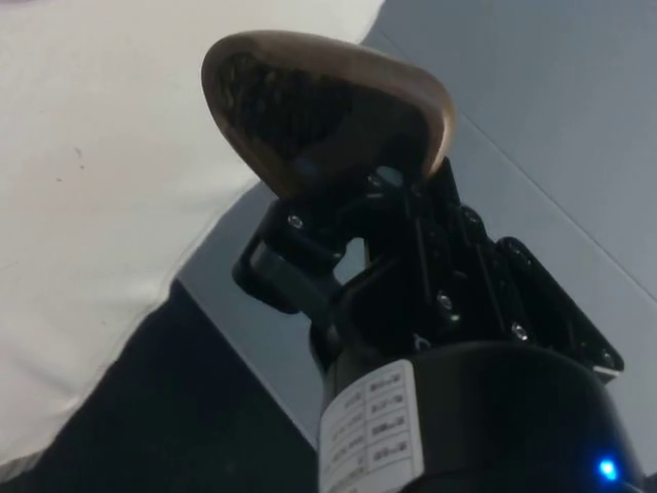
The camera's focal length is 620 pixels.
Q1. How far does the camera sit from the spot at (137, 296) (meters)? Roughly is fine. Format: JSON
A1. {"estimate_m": 0.77}

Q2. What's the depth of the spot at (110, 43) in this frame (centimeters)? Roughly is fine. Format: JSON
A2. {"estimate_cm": 42}

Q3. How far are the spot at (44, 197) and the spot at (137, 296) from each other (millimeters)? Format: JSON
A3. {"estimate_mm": 290}

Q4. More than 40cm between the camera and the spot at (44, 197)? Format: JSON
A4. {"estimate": true}

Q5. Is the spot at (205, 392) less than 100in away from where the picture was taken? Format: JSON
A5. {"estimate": true}

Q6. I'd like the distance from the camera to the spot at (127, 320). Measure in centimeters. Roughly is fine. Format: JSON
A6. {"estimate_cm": 81}

